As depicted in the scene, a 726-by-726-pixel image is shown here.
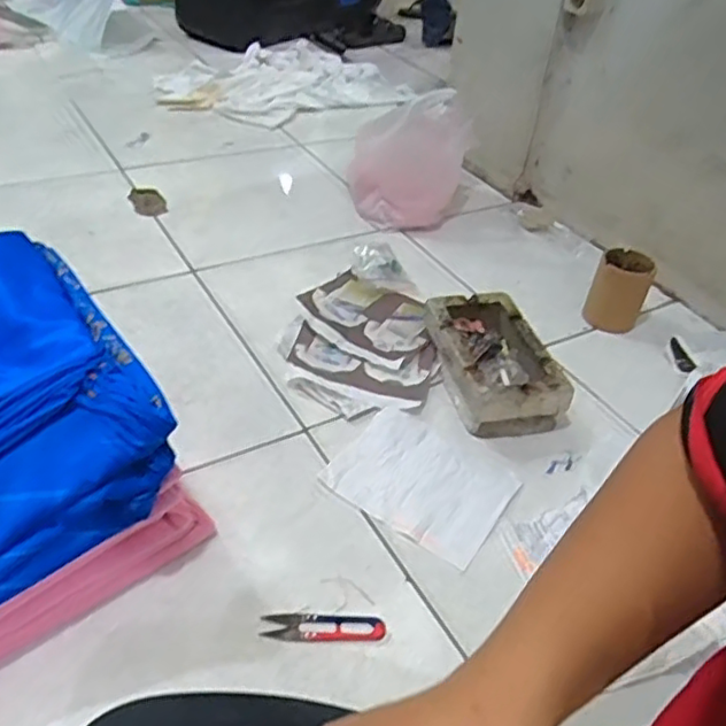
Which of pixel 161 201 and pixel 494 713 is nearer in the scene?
pixel 494 713

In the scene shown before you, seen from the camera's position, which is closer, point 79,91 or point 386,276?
point 386,276

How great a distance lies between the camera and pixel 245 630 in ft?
2.203

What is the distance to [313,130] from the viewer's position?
5.732 feet

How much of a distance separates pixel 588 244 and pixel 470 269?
0.289 metres

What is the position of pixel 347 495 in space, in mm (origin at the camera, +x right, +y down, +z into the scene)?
(-18, 154, 808)

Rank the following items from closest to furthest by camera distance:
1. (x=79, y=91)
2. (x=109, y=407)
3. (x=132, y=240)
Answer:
(x=109, y=407), (x=132, y=240), (x=79, y=91)

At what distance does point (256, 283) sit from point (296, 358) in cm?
21.2

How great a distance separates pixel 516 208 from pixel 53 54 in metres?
1.478

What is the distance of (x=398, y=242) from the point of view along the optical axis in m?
1.258

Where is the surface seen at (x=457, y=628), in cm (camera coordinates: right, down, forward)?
(9.4, 26.5, 69.4)

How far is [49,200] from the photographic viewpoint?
1.271 m

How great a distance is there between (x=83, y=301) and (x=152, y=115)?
1.173 m

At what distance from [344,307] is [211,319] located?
0.203m

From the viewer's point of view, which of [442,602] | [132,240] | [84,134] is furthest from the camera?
[84,134]

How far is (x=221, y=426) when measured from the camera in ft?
2.954

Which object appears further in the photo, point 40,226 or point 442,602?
point 40,226

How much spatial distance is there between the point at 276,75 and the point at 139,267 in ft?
3.211

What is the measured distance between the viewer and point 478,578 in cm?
74.4

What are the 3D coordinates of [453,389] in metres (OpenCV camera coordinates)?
(0.126, 0.038, 0.975)

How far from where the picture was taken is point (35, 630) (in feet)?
2.124

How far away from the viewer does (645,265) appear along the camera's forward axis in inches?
45.26

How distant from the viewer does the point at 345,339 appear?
1.013 metres
